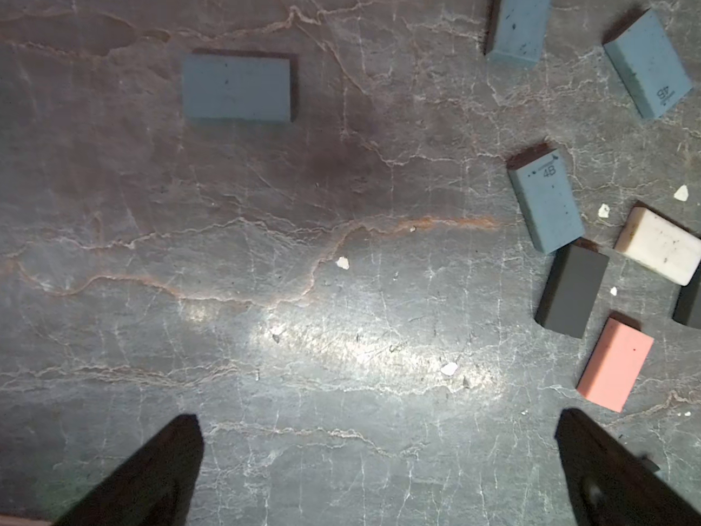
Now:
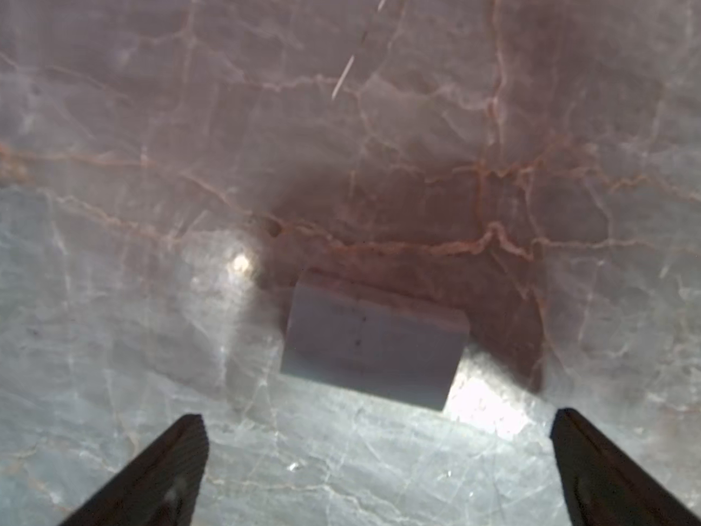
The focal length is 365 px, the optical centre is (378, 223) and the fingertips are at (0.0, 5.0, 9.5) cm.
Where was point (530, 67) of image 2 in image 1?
out of view
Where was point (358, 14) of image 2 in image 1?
out of view
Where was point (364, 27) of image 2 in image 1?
out of view
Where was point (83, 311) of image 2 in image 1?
[48, 123]
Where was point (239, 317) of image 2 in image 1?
[155, 102]
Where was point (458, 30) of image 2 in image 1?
out of view
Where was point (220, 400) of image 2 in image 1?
[154, 168]
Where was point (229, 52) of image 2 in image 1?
out of view
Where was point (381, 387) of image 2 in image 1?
[254, 128]
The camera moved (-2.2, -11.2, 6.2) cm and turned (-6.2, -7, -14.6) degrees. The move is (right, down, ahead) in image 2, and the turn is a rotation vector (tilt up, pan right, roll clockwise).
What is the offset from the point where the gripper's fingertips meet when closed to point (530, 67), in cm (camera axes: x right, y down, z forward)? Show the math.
Match in image 1: out of view, so can't triangulate
Estimated depth ≈ 8.4 cm
Right of the camera ≈ 3.5 cm
Down from the camera ≈ -3.3 cm
Offset = (right, down, depth) − fingertips = (3.5, -3.3, 8.4) − (0.0, 5.0, 9.5) = (3.5, -8.3, -1.1) cm
Between the fingers? no
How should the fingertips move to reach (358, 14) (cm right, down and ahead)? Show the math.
Match in image 1: out of view, so can't triangulate
Estimated depth ≈ 8.2 cm
Right of the camera ≈ -0.4 cm
Down from the camera ≈ -4.4 cm
Offset = (right, down, depth) − fingertips = (-0.4, -4.4, 8.2) − (0.0, 5.0, 9.5) = (-0.4, -9.4, -1.3) cm
Between the fingers? no
